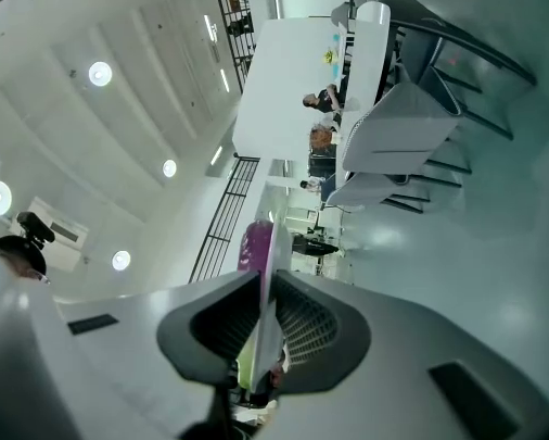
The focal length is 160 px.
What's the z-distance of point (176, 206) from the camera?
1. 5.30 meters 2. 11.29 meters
1. 5.30 meters
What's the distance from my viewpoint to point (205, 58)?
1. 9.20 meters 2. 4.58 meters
2. 4.58 meters
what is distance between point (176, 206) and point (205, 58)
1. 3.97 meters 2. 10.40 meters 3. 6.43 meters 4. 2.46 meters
3. 6.43 meters
